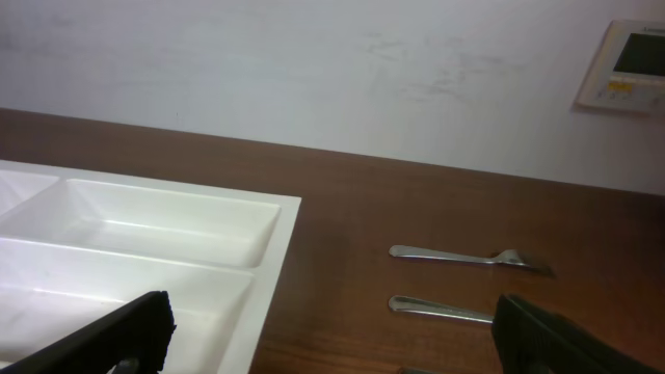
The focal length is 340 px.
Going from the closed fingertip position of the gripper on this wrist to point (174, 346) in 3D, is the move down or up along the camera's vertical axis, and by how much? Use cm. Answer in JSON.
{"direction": "down", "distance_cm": 9.1}

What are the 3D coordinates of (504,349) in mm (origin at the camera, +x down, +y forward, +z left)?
(44, 89, -46)

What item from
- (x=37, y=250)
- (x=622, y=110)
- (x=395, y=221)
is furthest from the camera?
(x=622, y=110)

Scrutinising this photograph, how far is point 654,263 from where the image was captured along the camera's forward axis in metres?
0.415

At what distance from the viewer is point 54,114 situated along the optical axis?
651 mm

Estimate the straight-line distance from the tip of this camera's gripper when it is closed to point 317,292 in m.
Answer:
0.238

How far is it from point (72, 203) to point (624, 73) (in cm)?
75.8

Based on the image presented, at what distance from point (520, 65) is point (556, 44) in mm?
55

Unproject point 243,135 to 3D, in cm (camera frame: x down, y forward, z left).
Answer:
(-9.4, 63.5, 16.2)

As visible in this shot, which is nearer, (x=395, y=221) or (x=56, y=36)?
(x=395, y=221)

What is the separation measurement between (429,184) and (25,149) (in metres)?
0.636

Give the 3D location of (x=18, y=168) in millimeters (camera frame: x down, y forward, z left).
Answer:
(-19, 379, 354)

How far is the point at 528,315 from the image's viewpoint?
0.079 metres

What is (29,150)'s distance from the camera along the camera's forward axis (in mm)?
515

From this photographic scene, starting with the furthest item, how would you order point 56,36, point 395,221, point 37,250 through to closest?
1. point 56,36
2. point 395,221
3. point 37,250

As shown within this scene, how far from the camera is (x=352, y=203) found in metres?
0.471

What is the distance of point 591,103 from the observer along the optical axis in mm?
523

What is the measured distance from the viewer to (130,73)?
1.966 feet

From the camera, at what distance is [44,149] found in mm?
522

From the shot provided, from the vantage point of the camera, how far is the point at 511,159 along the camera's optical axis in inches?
23.56

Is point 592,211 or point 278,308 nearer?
point 278,308

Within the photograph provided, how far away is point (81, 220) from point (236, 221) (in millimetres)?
176

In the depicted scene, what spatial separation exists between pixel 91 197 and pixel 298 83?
35.1 centimetres

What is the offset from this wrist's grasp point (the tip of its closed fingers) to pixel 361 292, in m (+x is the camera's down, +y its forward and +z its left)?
(0.069, 0.234, -0.031)

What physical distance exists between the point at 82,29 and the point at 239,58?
27.6cm

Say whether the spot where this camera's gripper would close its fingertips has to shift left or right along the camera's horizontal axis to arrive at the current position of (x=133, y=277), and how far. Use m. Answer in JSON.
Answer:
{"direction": "left", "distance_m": 0.168}
